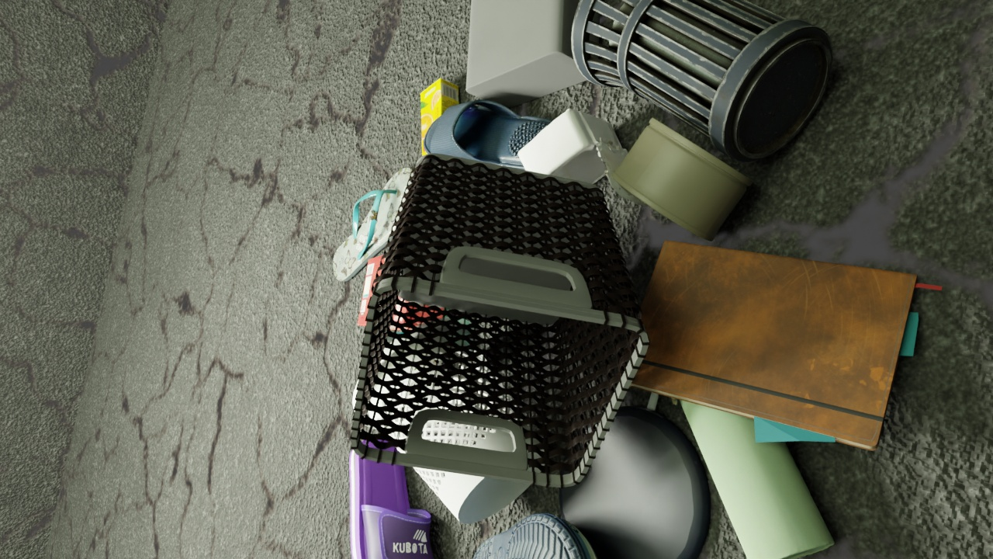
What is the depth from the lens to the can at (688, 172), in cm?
75.2
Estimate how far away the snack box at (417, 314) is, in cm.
108.1
